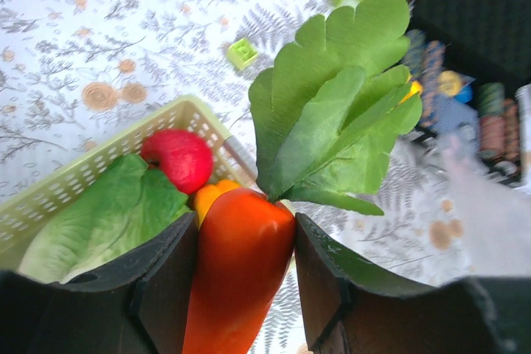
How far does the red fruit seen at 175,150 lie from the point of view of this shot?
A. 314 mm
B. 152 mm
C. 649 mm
A
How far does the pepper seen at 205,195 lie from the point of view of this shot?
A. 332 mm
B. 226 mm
A
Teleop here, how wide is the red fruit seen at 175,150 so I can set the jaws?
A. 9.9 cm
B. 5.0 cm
B
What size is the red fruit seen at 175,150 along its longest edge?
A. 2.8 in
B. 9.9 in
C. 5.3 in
A
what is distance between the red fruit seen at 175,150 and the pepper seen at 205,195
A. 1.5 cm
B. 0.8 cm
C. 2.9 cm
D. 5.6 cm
D
